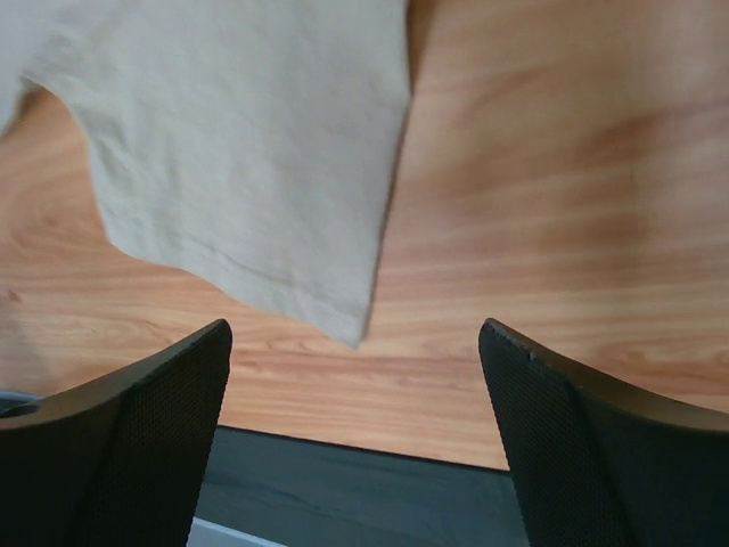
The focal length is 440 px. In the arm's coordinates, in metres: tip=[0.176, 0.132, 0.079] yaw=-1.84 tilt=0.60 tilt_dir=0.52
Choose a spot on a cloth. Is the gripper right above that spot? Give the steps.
Cloth: pixel (242, 120)
Where the gripper would land: (416, 264)
Gap right in the image ≈ -0.086 m
Gap up in the image ≈ 0.057 m
Image right, in the arm's axes = (cos(yaw), sin(yaw)) = (cos(-1.84), sin(-1.84)) = (-0.266, -0.964)
Image up, in the arm's axes = (-sin(yaw), cos(yaw)) = (0.964, -0.266)
Move = gap right × image right + gap up × image up = -0.086 × (-0.266, -0.964) + 0.057 × (0.964, -0.266) = (0.078, 0.068) m
Target = tip + move = (0.176, 0.132) + (0.078, 0.068) = (0.254, 0.200) m
Length of the move = √(0.078² + 0.068²) = 0.103 m
Lined up (within 0.02 m)? 0.103 ≥ 0.02, so no
